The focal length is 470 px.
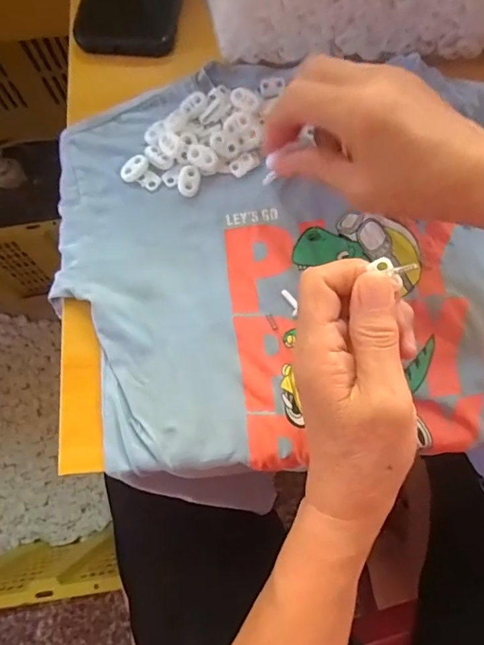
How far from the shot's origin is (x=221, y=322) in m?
0.305

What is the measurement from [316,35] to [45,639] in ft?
2.887

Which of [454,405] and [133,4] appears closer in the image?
[454,405]

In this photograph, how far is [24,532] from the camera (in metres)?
0.759

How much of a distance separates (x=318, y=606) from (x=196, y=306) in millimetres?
182

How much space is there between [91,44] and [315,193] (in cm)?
21.4

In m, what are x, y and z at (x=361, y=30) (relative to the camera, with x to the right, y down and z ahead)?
(0.084, -0.204, 0.331)

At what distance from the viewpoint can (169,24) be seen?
369 millimetres

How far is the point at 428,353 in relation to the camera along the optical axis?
0.297 metres

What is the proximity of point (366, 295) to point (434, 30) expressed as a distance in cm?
23.1

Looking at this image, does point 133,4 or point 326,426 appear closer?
point 326,426

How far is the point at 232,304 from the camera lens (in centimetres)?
30.9

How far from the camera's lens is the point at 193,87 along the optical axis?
0.350m

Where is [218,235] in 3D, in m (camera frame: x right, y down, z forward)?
(-0.016, -0.060, 0.326)

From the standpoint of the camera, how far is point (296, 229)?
1.068ft

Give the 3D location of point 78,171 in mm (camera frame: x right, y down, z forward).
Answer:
(-117, -108, 339)

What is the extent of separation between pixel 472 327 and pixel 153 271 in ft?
0.684

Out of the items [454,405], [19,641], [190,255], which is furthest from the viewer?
[19,641]

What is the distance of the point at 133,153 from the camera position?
0.340m

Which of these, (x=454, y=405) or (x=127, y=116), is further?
(x=127, y=116)

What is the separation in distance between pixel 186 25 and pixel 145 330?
25.1 cm

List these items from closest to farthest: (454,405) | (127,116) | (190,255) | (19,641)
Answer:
(454,405)
(190,255)
(127,116)
(19,641)

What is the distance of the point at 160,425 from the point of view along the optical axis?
293 millimetres
